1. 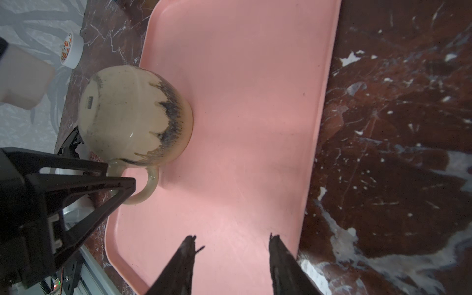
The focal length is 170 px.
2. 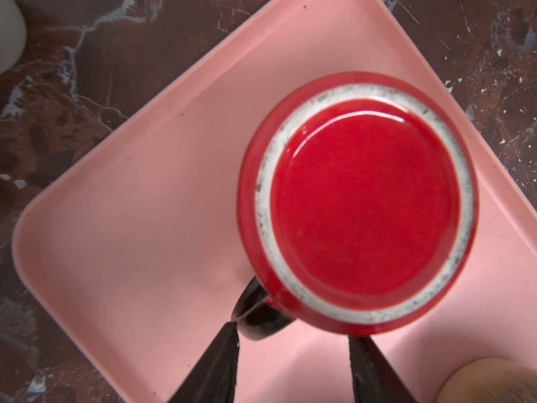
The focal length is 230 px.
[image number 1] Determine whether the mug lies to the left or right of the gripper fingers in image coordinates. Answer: Left.
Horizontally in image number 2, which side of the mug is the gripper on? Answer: Left.
